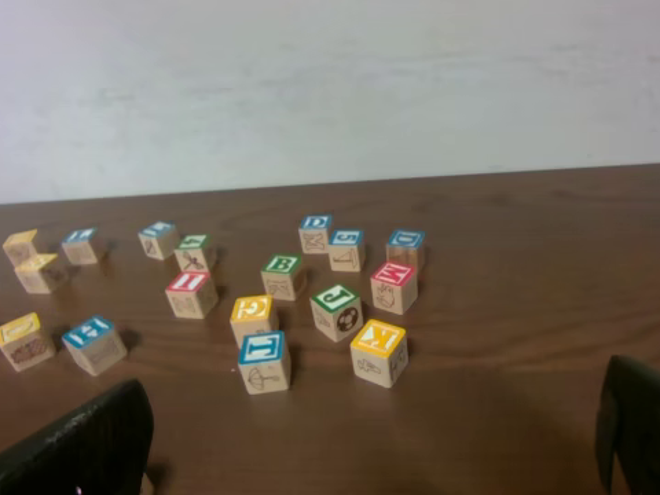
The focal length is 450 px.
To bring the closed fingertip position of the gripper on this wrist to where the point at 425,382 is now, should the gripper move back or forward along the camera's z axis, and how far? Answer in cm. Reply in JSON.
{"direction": "forward", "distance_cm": 21.2}

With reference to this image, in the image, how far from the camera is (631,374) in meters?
0.078

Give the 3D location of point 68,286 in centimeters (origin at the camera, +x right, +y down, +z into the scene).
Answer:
(-27.5, 4.1, 49.0)

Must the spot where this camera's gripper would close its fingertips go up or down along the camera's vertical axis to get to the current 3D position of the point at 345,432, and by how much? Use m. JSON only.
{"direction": "down", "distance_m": 0.083}

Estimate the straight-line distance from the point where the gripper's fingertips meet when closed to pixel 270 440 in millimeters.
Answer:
218

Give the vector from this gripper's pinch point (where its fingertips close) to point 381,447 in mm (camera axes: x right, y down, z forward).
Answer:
(25, 88, 176)

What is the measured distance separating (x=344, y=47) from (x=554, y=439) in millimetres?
473

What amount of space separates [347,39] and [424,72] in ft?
0.334

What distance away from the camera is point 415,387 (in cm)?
30.6

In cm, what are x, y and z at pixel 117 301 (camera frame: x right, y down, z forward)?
(-20.7, 5.3, 45.2)

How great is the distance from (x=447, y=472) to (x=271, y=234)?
33.8 cm

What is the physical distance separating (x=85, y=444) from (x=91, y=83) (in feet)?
2.155

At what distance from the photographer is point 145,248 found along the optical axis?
51.4cm

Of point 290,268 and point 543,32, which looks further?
point 543,32

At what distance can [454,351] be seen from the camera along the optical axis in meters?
0.327

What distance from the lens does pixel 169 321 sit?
1.354 feet

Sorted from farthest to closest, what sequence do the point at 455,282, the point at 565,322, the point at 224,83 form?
the point at 224,83 > the point at 455,282 > the point at 565,322

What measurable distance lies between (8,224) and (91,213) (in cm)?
11.7

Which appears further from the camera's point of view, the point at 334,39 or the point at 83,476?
the point at 334,39

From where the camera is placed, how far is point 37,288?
1.581 feet

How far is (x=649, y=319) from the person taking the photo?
321 mm

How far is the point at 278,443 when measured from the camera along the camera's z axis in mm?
286

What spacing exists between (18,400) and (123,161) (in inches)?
15.81

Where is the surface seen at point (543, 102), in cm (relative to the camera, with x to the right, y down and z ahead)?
(26.9, -18.2, 53.8)

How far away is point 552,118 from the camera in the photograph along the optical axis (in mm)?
545

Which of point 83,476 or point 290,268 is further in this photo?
point 290,268

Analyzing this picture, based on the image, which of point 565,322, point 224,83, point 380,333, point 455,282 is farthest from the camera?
point 224,83
